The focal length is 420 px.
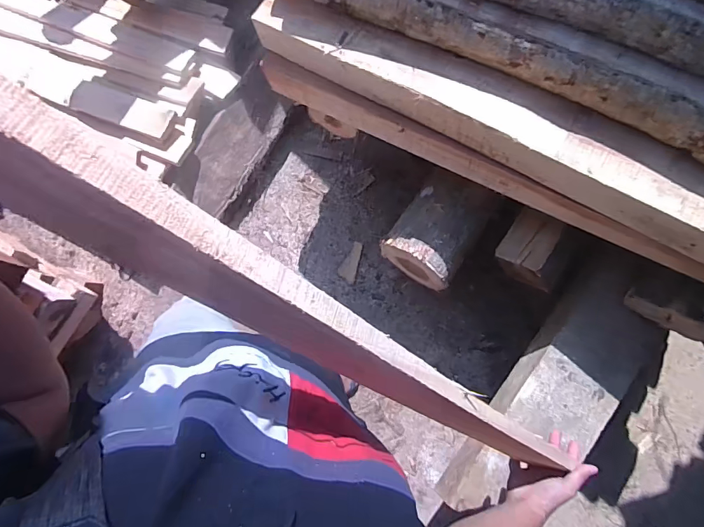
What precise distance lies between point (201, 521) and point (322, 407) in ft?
0.713

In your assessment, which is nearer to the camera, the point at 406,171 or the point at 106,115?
the point at 106,115

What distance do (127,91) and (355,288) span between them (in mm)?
952

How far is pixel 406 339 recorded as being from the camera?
1.464 meters

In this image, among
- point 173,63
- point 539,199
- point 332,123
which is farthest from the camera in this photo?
point 173,63

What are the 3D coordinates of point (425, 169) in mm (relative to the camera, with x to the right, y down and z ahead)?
(259, -333, 1473)

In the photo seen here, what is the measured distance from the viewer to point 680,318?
0.946 meters

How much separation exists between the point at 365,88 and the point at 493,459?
89.5 centimetres

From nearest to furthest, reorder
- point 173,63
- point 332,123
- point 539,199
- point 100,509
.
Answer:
point 100,509 → point 539,199 → point 332,123 → point 173,63

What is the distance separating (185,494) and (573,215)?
2.821 feet

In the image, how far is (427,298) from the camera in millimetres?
1477

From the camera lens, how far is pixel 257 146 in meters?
1.400

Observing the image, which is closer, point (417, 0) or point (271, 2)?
point (417, 0)

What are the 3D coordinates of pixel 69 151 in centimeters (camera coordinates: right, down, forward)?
(-11.4, -4.5, 16.9)

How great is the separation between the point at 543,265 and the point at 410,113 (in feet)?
1.557

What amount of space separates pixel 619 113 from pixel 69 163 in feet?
2.649

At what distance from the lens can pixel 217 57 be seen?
4.312 ft

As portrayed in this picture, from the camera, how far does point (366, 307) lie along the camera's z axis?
1463 mm

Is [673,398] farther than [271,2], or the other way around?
[673,398]

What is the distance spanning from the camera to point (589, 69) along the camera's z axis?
679 mm

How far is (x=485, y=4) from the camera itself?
707mm

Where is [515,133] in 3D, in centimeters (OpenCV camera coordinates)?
(29.6, -23.6, 75.4)

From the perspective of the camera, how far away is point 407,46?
0.823 meters
